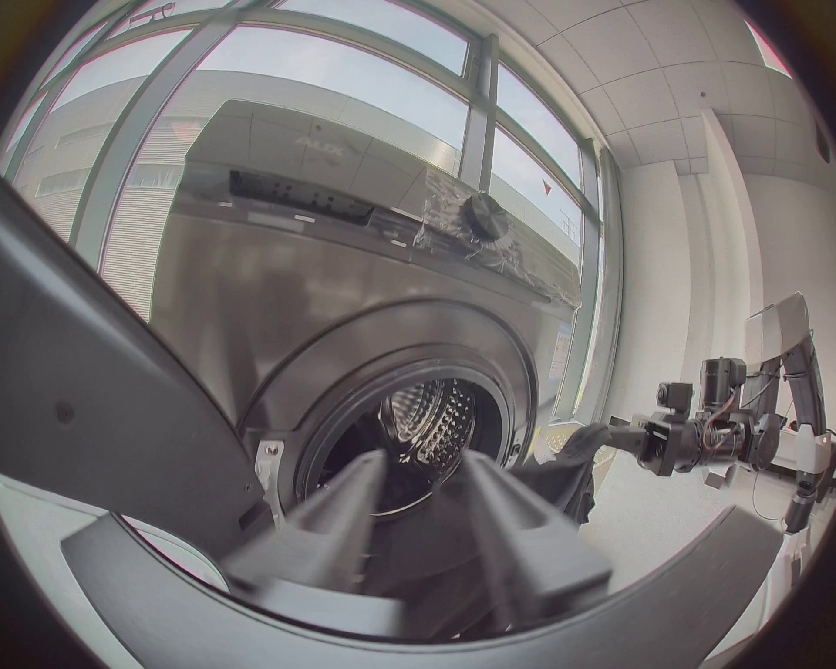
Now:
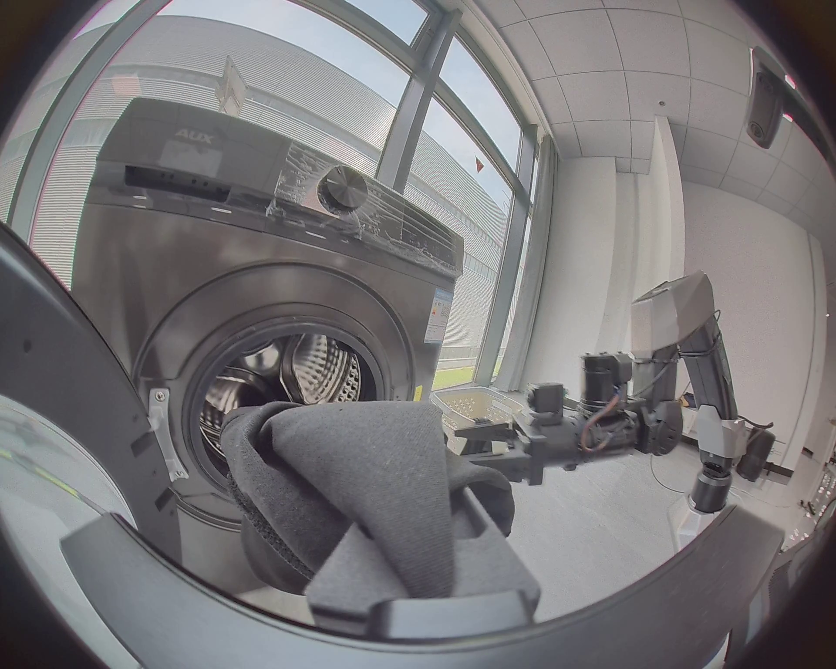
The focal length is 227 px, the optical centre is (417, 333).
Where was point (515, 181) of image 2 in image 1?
[582, 200]
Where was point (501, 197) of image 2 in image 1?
[571, 218]
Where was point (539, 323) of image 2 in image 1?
[622, 349]
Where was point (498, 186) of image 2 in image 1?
[567, 207]
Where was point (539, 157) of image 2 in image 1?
[601, 171]
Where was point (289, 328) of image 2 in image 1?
[432, 372]
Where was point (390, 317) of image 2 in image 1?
[521, 355]
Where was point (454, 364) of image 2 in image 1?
hidden
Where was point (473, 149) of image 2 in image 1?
[538, 172]
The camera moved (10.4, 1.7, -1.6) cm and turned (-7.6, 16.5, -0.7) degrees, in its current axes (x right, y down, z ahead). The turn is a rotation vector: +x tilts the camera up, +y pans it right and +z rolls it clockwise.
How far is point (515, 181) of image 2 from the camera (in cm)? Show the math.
In image 1: (582, 200)
Lens distortion: too large to triangulate
Depth ≈ 180.4 cm
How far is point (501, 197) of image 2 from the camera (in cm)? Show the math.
In image 1: (571, 218)
Lens distortion: too large to triangulate
Depth ≈ 178.9 cm
